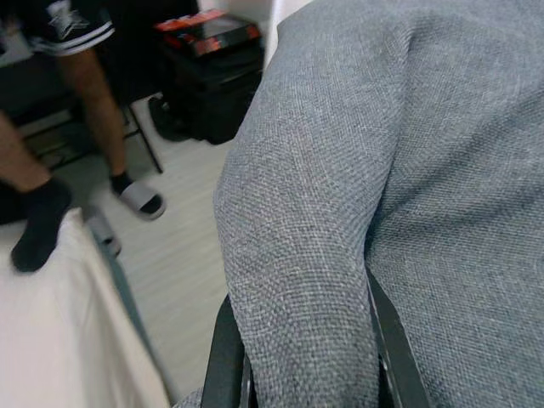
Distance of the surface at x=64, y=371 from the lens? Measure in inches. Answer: approximately 19.2 in
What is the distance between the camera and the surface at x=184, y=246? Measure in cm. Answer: approximately 92.5 cm
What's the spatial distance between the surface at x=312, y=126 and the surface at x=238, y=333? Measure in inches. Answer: approximately 2.4 in
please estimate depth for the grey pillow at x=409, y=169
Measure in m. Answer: approximately 0.111 m
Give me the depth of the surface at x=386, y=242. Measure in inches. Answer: approximately 4.2 in
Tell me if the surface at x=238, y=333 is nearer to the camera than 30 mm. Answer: no
